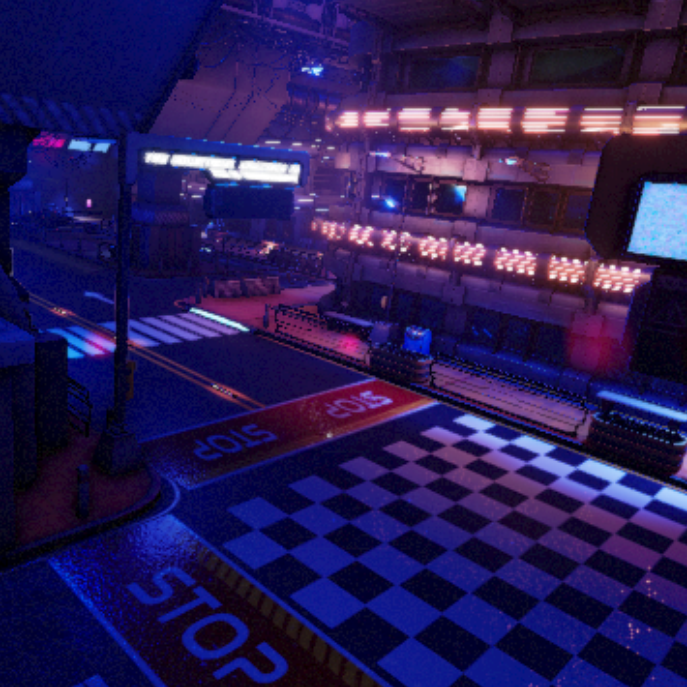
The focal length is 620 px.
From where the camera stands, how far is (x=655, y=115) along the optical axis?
1983 centimetres

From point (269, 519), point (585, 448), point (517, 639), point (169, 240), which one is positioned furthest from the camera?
point (169, 240)

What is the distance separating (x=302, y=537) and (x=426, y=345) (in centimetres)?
1408

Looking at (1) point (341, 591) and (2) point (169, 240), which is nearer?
(1) point (341, 591)

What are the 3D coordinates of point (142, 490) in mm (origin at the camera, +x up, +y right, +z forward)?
(-3139, -4342, 12634)

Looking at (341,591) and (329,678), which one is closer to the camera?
(329,678)

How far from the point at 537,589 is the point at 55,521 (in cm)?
906

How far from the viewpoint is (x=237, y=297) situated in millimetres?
32355

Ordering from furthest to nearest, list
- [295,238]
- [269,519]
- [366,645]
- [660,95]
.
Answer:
1. [295,238]
2. [660,95]
3. [269,519]
4. [366,645]

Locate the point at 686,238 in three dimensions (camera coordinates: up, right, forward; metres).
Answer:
(0.72, 2.30, 4.75)

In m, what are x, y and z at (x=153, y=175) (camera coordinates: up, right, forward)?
(10.47, -11.98, 37.08)

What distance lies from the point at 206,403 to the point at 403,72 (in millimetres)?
16439

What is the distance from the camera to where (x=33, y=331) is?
13.9m

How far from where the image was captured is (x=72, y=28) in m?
10.4

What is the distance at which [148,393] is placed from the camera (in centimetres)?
1836

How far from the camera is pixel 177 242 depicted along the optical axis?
125 ft

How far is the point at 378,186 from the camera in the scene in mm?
27521

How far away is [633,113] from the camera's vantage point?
20085mm

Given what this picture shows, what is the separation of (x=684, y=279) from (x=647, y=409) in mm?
17343

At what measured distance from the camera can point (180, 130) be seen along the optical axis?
36.0m

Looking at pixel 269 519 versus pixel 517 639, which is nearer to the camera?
pixel 517 639

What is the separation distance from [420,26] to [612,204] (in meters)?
22.7

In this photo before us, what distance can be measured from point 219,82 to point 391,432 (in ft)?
82.8
